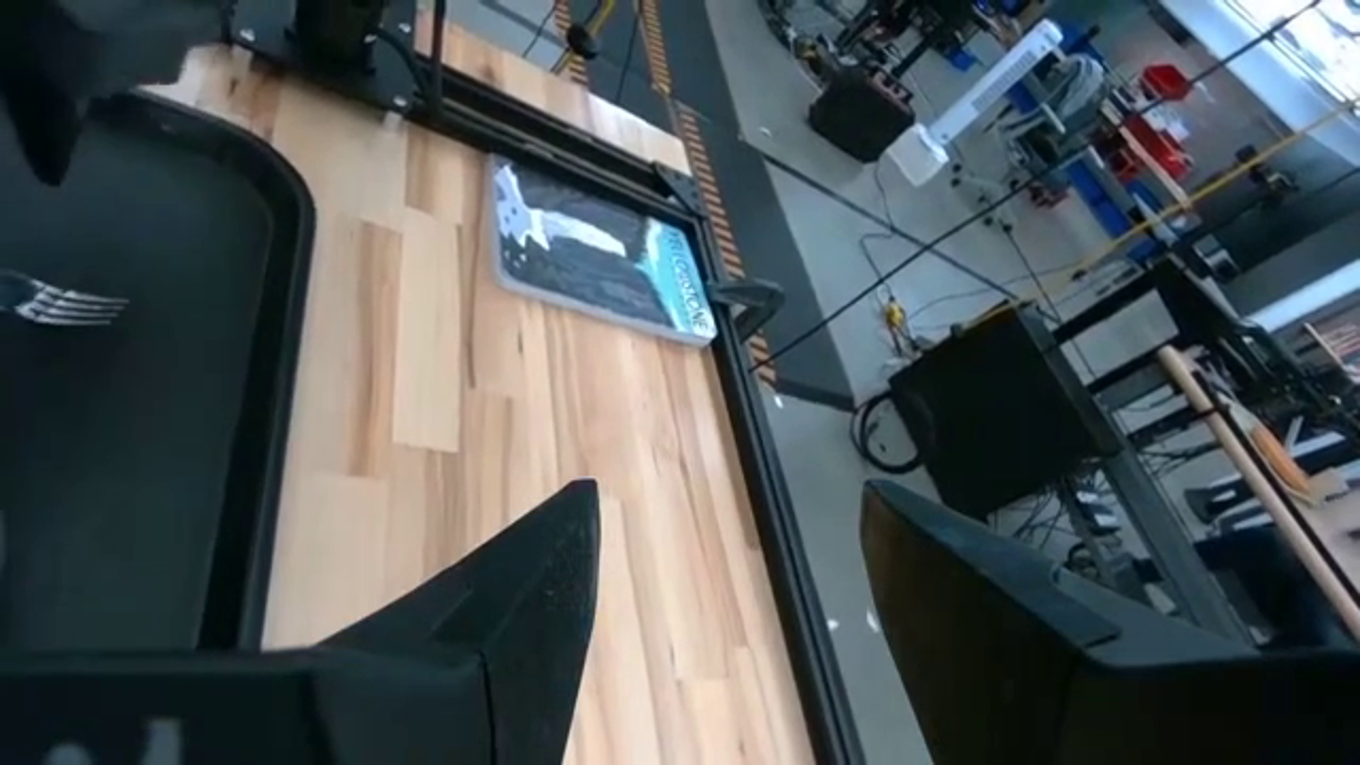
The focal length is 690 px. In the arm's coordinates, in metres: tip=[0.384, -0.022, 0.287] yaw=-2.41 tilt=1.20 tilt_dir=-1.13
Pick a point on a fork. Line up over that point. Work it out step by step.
Fork: pixel (54, 307)
Going straight down, the gripper lands: below the picture
Error right in the picture ~ -0.185 m
Error up in the picture ~ 0.198 m
Picture right, in the arm's axes = (cos(yaw), sin(yaw)) = (cos(-2.41), sin(-2.41)) = (-0.744, -0.668)
Picture up, in the arm's axes = (-sin(yaw), cos(yaw)) = (0.668, -0.744)
Move = error right * picture right + error up * picture up = -0.185 * (-0.744, -0.668) + 0.198 * (0.668, -0.744) = (0.270, -0.024) m
Target = tip + move = (0.384, -0.022) + (0.270, -0.024) = (0.654, -0.046) m
Length of the move = sqrt(0.270**2 + (-0.024)**2) = 0.271 m
Lined up before moving (within 0.02 m)? 0.271 >= 0.02, so no
